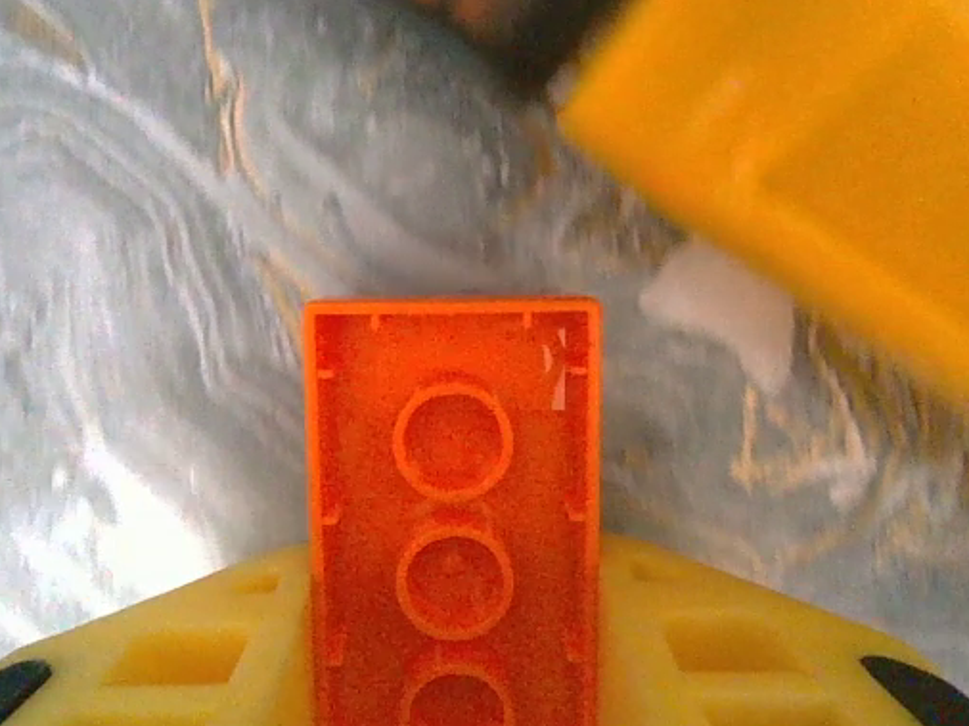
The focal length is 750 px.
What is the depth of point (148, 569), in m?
0.097
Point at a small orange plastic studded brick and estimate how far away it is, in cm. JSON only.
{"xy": [452, 410], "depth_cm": 8.1}
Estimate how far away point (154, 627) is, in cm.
7.0
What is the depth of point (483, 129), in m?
0.093
